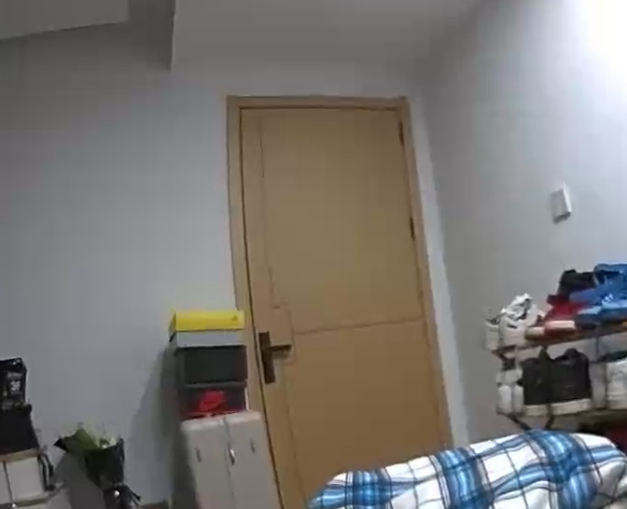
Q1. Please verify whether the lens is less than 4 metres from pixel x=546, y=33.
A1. yes

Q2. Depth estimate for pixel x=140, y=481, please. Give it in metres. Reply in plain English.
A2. The camera is 1.94 metres from pixel x=140, y=481.

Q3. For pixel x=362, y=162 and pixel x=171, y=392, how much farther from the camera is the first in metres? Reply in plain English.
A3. Around 0.54 metres deeper.

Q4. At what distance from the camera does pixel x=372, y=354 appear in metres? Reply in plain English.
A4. I'd estimate 2.37 metres.

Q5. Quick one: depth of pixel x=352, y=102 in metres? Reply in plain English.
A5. Maybe 2.69 metres.

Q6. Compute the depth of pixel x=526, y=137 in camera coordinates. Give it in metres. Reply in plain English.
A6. Around 1.98 metres.

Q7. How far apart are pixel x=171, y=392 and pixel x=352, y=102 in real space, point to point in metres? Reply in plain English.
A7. It's about 1.53 metres.

